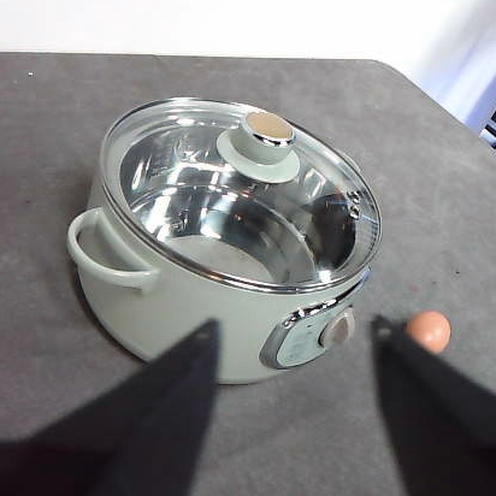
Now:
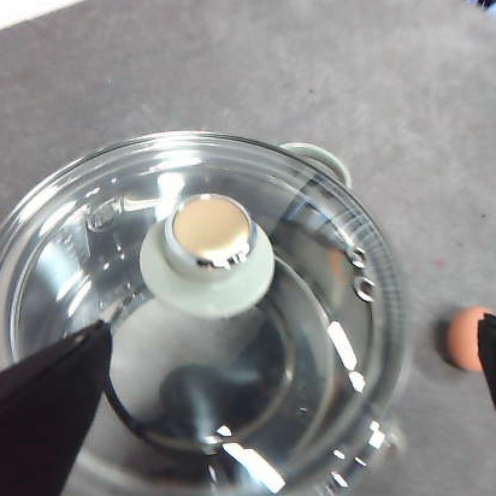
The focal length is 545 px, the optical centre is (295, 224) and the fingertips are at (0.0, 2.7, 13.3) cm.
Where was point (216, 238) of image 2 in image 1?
[270, 133]
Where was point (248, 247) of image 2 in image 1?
[287, 144]
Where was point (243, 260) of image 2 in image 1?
[281, 148]
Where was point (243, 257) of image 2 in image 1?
[282, 145]
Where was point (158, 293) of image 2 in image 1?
[225, 158]
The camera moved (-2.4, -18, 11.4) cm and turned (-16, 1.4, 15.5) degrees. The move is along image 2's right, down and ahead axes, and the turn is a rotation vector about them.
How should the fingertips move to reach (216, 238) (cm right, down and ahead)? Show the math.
In image 1: (270, 133)
Lens distortion: small
With the camera's turn undone = (270, 133) rotated by (16, -1.4, -15.5) degrees = (206, -21)
Disparity in y = -21 - 238 = -259 px
Pixels from centre = -21 - 224 = -245 px
Depth = (focal length × move down - pixels from centre × move ahead) / disparity = (545 × (-18) - (-245) × 11.4) / (-259) = (-9810 - (-2793)) / (-259) = -7017 / (-259) = 27.1 cm
Right of the camera = (x - centre x) × depth / focal length = (216 - 295) × 27.1 / 545 = -3.9 cm
Down from the camera = (y - centre y) × depth / focal length = (238 - 224) × 27.1 / 545 = 0.7 cm
Offset = (right, down, depth) - fingertips = (-3.9, 0.7, 27.1) - (0.0, 2.7, 13.3) = (-3.9, -2.0, 13.8) cm
If I closed now, would that point be between the fingertips? no
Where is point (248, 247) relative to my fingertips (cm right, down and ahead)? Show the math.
In image 1: (287, 144)
Lens distortion: small
With the camera's turn undone = (287, 144) rotated by (16, -1.4, -15.5) degrees = (228, -13)
Disparity in y = -13 - 247 = -260 px
Pixels from centre = -13 - 224 = -237 px
Depth = (focal length × move down - pixels from centre × move ahead) / disparity = (545 × (-18) - (-237) × 11.4) / (-260) = (-9810 - (-2701.8)) / (-260) = -7108.2 / (-260) = 27.3 cm
Right of the camera = (x - centre x) × depth / focal length = (248 - 295) × 27.3 / 545 = -2.4 cm
Down from the camera = (y - centre y) × depth / focal length = (247 - 224) × 27.3 / 545 = 1.2 cm
Offset = (right, down, depth) - fingertips = (-2.4, 1.2, 27.3) - (0.0, 2.7, 13.3) = (-2.4, -1.5, 14.0) cm
If I closed now, would that point be between the fingertips? no
